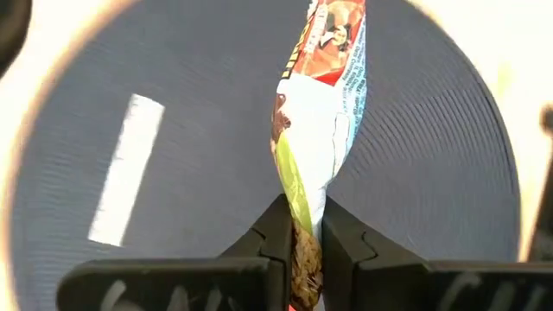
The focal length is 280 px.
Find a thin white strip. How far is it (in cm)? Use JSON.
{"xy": [127, 168], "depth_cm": 17.7}
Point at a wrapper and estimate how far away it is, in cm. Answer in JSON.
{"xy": [301, 226], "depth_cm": 7.8}
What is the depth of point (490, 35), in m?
0.243
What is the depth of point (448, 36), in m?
0.234
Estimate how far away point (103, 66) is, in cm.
18.0
